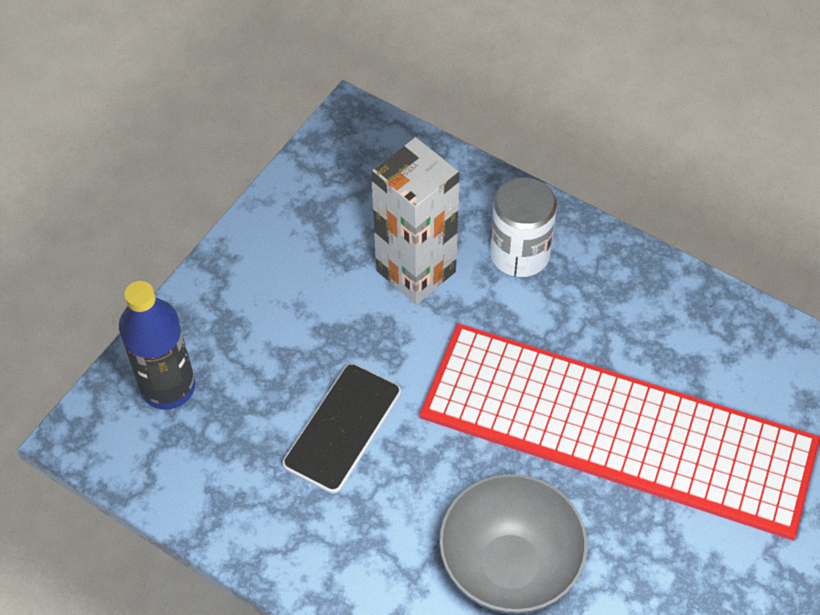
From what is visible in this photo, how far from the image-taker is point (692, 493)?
158.8 centimetres

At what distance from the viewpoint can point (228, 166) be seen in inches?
103.90

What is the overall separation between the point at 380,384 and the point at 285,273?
198mm

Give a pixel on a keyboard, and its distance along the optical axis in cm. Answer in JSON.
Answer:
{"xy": [623, 430], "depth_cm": 162.9}

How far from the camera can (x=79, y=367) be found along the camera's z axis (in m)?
2.419

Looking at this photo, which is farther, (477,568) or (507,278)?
(507,278)

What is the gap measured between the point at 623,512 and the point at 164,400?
0.532 metres

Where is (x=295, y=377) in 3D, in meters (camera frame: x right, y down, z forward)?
(-0.134, 0.082, 1.688)

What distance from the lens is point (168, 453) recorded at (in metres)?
1.637

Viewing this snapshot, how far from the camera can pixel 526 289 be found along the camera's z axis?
5.738ft

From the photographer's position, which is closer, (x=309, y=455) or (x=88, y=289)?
(x=309, y=455)

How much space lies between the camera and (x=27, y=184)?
103.20 inches

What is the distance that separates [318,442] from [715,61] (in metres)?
1.458

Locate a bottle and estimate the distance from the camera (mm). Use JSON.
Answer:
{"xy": [155, 348], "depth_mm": 1552}

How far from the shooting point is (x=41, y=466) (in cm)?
163.5

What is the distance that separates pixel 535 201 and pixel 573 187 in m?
0.941

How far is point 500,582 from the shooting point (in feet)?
5.081

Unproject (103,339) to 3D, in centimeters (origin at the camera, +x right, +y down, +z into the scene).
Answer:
(-51.8, 5.4, 244.7)

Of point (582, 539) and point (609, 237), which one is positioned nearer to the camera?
point (582, 539)
